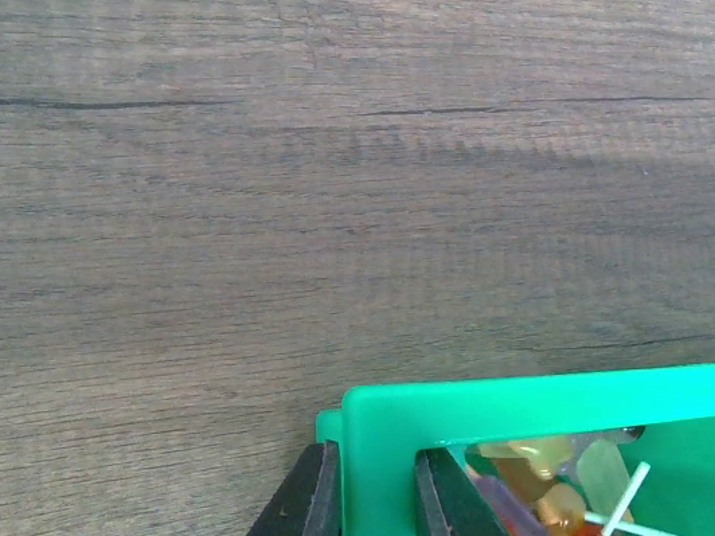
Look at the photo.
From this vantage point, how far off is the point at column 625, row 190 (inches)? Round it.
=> 8
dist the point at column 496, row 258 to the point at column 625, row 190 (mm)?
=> 67
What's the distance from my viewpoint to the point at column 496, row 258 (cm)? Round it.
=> 18
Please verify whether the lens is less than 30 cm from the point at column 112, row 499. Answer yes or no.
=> yes
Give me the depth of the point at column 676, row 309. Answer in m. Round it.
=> 0.20
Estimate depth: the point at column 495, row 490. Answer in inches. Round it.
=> 6
